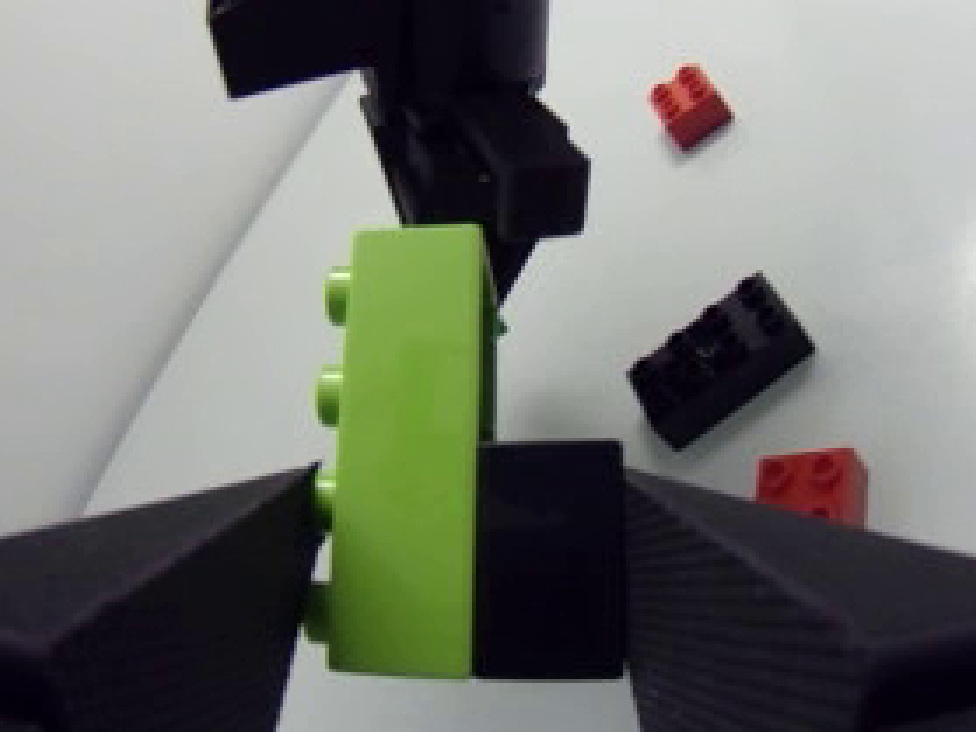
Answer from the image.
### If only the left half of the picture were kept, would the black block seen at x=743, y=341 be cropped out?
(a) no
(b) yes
(b)

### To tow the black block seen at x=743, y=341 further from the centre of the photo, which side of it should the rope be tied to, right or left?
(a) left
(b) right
(b)

